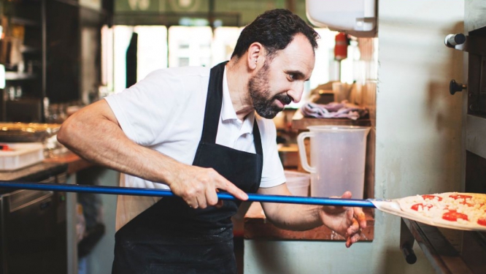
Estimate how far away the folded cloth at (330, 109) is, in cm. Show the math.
Opposite edges: (301, 108), (368, 112)
Actual size ≈ 34.4 cm
Size in pixels = √((368 − 301)² + (112 − 108)²) = 67 px
Focal length ≈ 580 px
Depth = focal length × actual size / size in pixels = 580 × 34.4 / 67 = 297.8 cm
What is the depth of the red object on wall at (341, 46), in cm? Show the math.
Opposite edges: (342, 32), (339, 61)
Actual size ≈ 19.8 cm
Size in pixels = √((342 − 339)² + (61 − 32)²) = 29 px
Depth = focal length × actual size / size in pixels = 580 × 19.8 / 29 = 396.0 cm
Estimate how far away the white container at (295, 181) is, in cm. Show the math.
Opposite edges: (297, 171), (297, 196)
Actual size ≈ 11.1 cm
Size in pixels = 196 − 171 = 25 px
Depth = focal length × actual size / size in pixels = 580 × 11.1 / 25 = 257.5 cm
